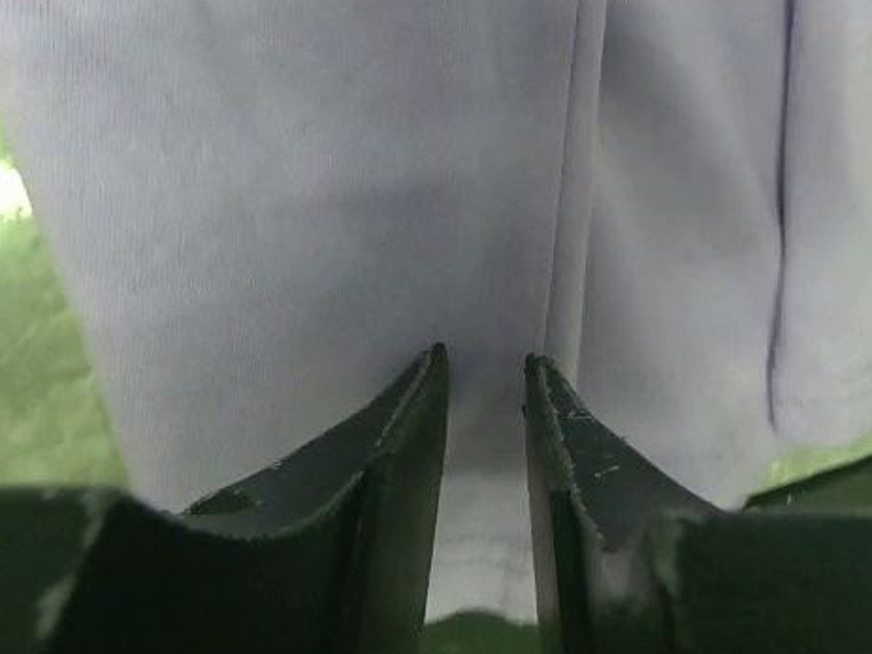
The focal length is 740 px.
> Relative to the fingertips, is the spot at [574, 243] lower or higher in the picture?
Higher
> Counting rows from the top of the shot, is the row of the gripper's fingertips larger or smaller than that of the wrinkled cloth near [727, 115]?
Larger
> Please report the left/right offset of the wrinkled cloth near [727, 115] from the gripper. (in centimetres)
Right: 5.1 cm
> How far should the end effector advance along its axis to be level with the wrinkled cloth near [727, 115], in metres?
Around 0.045 m
